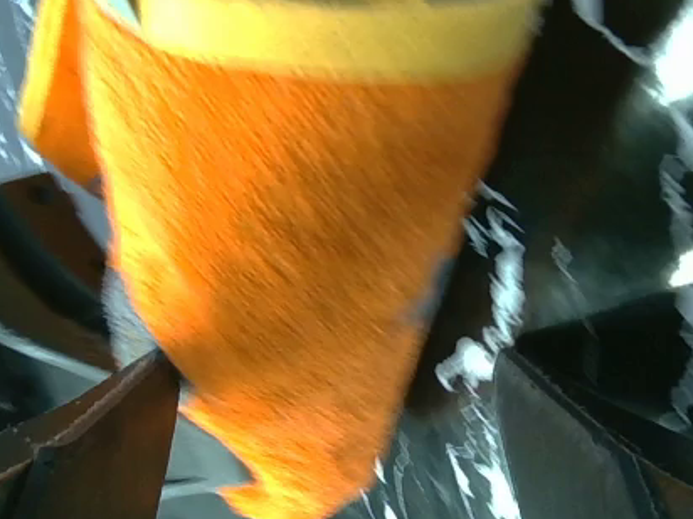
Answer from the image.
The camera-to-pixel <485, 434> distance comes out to 165 millimetres.
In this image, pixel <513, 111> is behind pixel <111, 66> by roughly 38 millimetres.
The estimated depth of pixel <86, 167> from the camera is 184 millimetres.
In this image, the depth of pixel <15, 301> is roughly 183 millimetres.
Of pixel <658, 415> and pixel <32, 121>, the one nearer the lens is pixel <658, 415>.
